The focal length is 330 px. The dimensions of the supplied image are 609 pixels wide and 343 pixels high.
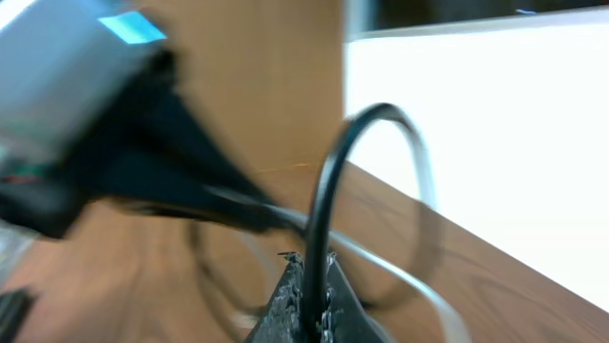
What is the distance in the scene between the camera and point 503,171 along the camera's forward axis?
0.546m

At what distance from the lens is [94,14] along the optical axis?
73 millimetres

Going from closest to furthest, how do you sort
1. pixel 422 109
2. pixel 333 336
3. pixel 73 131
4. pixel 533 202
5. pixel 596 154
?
pixel 333 336, pixel 73 131, pixel 596 154, pixel 533 202, pixel 422 109

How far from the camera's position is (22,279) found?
0.551 m

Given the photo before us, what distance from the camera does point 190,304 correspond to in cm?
48.1

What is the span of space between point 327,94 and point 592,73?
64.1 cm

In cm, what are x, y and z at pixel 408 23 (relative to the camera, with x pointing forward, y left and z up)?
(79.8, -25.2, 36.0)

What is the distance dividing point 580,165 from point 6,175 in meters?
0.570

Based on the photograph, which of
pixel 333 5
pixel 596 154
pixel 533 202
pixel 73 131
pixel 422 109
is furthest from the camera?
pixel 333 5

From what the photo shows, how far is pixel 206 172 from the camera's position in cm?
14.2

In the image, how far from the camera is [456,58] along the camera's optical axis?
60.1 cm

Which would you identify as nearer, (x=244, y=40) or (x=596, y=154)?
(x=596, y=154)

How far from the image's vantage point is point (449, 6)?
68.4cm

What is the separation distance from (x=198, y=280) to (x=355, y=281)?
24.9 centimetres

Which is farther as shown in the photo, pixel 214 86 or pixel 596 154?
pixel 214 86

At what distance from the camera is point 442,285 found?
19.52 inches

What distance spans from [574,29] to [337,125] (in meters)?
0.644

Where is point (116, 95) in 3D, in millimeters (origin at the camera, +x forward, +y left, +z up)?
(125, 71, 29)

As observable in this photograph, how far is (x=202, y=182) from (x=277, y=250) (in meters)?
0.478

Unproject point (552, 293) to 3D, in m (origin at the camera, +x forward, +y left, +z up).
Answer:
(0.470, -0.355, -0.174)

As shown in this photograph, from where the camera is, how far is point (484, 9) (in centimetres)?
61.0

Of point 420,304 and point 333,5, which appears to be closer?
point 420,304

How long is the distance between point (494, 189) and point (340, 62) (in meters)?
0.565
